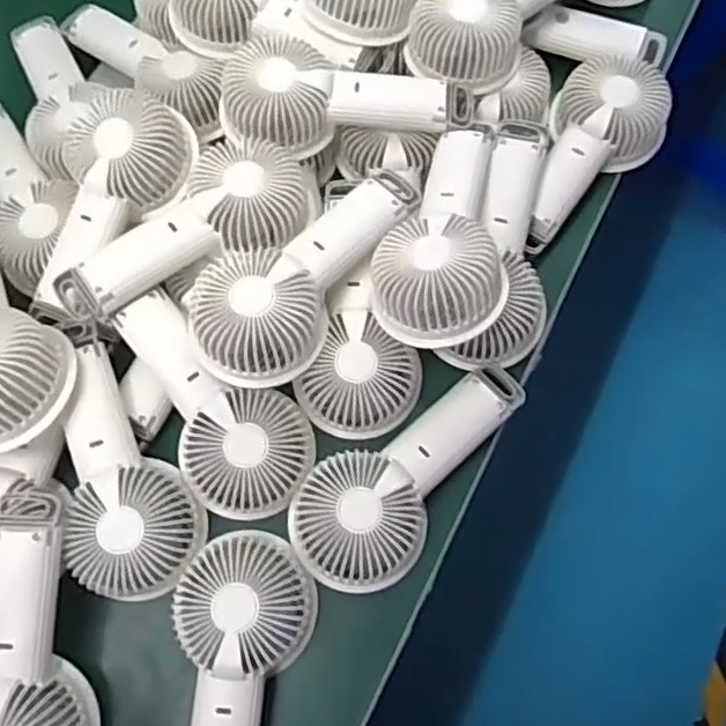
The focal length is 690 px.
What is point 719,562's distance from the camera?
1.133 meters

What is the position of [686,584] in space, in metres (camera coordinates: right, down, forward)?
(0.534, 0.366, 1.133)

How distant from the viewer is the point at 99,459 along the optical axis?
1.426ft

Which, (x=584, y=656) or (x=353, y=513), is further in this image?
(x=584, y=656)

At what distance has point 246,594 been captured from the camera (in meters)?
0.409

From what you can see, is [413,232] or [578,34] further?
[578,34]

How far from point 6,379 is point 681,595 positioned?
109.1 cm

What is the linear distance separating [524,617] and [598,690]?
6.02 inches

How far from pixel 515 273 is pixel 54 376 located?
12.19 inches

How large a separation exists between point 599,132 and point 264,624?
1.388 ft

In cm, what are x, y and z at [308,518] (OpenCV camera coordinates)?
(-3.5, 9.9, 43.8)

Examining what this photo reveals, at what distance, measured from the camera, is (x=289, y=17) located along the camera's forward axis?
1.712ft

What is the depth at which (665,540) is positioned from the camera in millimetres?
1200

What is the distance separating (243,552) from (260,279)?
0.170 metres

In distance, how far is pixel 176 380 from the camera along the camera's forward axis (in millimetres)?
448

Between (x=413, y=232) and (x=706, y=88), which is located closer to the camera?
(x=413, y=232)

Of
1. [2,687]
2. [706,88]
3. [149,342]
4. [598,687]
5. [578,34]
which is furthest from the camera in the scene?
[706,88]

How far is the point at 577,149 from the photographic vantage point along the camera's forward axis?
20.48 inches

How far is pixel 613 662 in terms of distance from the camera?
110.3cm

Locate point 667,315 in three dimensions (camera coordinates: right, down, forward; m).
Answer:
(0.578, -0.091, 1.300)

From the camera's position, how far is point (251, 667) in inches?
15.84

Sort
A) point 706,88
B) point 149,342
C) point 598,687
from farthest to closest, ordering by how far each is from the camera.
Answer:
point 706,88 > point 598,687 > point 149,342

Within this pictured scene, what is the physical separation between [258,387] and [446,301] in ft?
0.440
